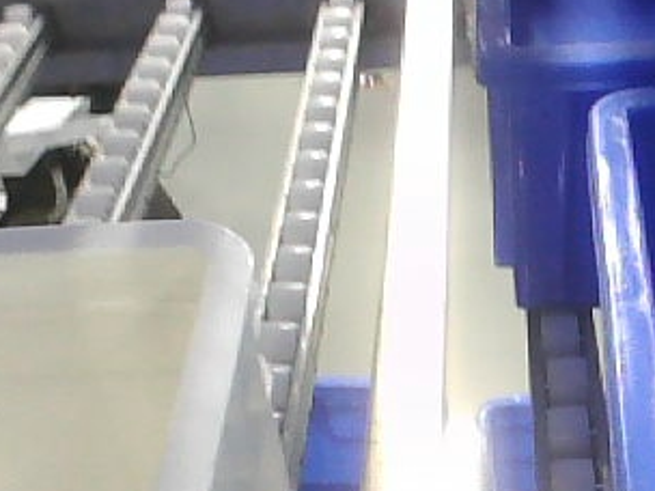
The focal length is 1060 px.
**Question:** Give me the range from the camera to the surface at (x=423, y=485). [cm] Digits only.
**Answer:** 48.5

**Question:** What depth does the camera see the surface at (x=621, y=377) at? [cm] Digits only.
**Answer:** 34.4

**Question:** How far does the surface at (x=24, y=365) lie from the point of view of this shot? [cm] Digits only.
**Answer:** 36.7

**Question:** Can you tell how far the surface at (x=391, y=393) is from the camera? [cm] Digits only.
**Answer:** 52.7

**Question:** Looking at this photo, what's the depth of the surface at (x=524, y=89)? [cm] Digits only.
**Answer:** 54.8

